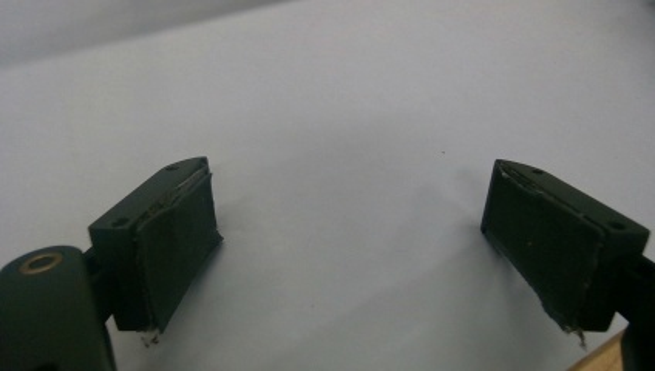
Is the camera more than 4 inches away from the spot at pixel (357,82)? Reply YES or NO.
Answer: YES
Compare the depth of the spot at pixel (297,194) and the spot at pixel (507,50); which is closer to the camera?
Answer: the spot at pixel (297,194)
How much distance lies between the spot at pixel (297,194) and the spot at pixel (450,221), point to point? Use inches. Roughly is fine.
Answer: 2 inches
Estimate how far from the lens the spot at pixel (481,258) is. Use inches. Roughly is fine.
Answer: 4 inches
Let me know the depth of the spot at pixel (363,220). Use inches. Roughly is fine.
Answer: 4 inches
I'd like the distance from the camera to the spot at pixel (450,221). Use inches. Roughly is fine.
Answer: 4 inches
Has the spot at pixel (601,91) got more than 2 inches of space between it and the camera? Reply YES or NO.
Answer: YES
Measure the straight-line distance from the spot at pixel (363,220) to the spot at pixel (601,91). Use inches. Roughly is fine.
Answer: 5 inches
